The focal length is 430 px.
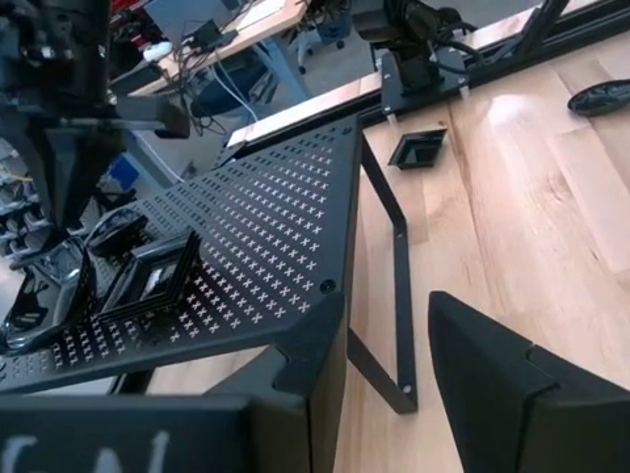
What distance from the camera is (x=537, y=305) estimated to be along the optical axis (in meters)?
0.318

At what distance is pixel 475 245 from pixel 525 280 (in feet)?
0.206

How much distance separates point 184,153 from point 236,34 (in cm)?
143.1

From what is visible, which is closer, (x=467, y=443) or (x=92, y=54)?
(x=467, y=443)

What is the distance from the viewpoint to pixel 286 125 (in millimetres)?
750

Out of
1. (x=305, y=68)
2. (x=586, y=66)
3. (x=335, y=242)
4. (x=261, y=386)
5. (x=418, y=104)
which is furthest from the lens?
(x=305, y=68)

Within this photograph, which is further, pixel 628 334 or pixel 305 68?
pixel 305 68

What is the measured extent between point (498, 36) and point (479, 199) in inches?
13.82

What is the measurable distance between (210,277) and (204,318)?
0.038m

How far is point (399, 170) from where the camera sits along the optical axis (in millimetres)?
529

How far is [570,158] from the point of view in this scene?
40.5 centimetres

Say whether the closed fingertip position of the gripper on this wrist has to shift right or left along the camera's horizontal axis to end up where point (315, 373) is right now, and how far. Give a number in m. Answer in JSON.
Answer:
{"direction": "left", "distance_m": 0.019}

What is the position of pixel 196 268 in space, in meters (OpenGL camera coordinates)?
(-0.088, -0.024, -0.326)

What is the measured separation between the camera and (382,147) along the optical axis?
1.915 feet

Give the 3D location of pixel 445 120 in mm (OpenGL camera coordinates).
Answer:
(175, 155, -556)

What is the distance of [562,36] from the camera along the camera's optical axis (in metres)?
0.531

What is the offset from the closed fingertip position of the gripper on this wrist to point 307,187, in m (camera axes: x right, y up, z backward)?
(-0.024, 0.058, -0.224)

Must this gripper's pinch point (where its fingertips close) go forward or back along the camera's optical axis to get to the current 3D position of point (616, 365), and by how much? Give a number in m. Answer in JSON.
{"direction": "forward", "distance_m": 0.154}

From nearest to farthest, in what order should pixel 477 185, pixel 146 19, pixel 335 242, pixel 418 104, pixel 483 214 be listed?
pixel 335 242 → pixel 483 214 → pixel 477 185 → pixel 418 104 → pixel 146 19

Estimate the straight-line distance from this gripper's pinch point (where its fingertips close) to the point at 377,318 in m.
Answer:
0.287

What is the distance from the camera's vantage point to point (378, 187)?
0.424m

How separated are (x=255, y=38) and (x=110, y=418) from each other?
6.517 ft

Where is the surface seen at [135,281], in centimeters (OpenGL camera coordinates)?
(-12.7, -3.2, -31.4)

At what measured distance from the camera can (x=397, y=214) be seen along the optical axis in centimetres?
44.7

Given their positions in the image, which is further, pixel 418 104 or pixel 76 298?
pixel 418 104

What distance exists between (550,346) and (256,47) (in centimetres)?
252.2

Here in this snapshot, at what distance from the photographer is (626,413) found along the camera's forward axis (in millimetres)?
39
